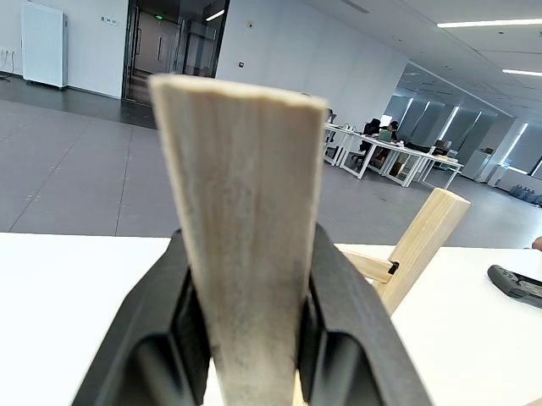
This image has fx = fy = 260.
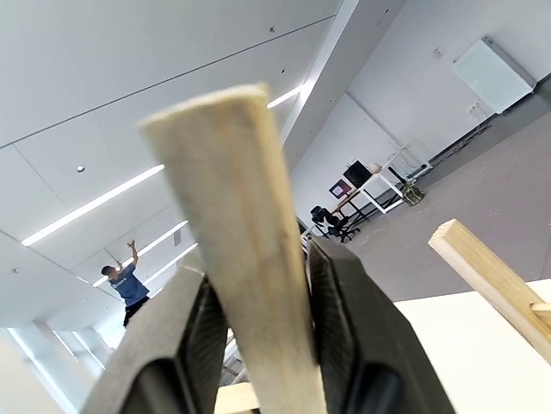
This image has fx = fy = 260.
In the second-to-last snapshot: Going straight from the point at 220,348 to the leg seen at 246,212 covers 4 cm.
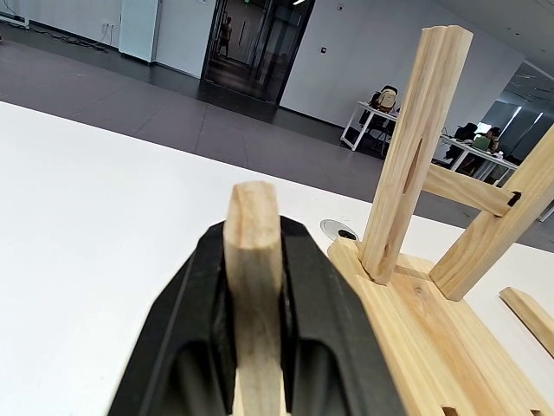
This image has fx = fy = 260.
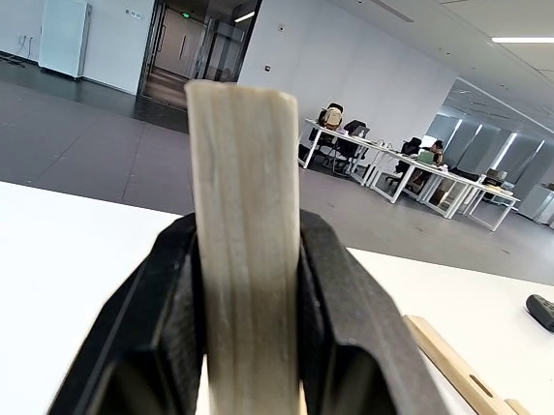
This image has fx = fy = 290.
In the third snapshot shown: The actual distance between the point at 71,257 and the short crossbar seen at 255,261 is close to 21 cm.
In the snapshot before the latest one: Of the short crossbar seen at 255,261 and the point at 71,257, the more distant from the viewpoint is the point at 71,257.
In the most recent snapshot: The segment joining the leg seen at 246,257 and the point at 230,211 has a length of 1 cm.
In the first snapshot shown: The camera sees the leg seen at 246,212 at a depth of 5 cm.
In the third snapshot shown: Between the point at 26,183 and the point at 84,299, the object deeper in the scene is the point at 26,183.
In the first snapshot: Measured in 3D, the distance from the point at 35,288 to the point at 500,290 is 94 cm.
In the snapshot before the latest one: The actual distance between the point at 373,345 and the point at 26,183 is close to 34 cm.
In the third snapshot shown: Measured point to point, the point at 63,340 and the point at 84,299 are 3 cm apart.
